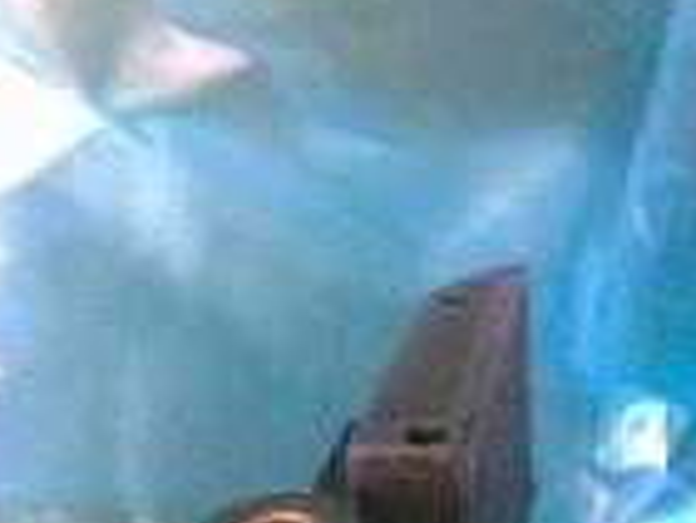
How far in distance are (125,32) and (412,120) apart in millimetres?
41

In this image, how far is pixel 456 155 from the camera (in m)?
0.157

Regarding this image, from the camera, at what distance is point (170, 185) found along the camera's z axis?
0.537ft

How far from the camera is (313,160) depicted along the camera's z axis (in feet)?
0.527

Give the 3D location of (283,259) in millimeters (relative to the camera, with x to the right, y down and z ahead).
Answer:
(-8, 0, 162)

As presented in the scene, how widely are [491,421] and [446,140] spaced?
8.1 centimetres

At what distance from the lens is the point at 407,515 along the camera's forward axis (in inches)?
2.95

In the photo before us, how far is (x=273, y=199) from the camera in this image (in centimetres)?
16.2

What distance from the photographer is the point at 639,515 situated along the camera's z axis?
0.500 ft

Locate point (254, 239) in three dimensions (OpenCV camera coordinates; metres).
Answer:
(-0.012, -0.003, 0.163)

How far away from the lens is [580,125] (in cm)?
15.2

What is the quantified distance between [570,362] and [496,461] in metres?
0.070

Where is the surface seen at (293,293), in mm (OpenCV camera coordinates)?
(-7, 5, 163)

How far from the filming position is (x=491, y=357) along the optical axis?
8.8cm

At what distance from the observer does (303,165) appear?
0.161 m
